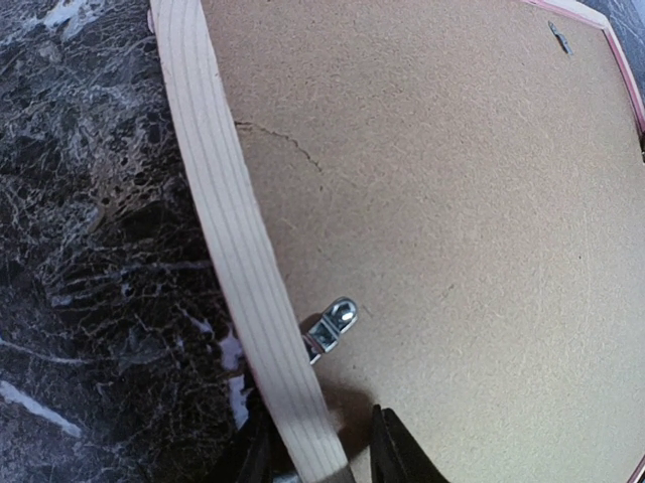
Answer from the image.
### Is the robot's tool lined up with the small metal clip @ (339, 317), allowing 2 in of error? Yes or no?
yes

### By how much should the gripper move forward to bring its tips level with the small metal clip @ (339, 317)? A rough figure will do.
2 cm

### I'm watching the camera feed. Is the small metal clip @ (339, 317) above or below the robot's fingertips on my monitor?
above

